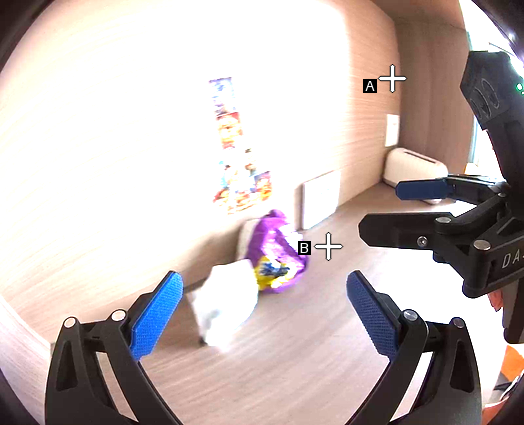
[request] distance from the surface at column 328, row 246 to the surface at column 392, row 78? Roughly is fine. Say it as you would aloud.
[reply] Forty-four centimetres
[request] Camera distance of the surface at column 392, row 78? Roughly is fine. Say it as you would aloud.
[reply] Thirty-three centimetres
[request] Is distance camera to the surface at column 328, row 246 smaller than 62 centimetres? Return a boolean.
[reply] True
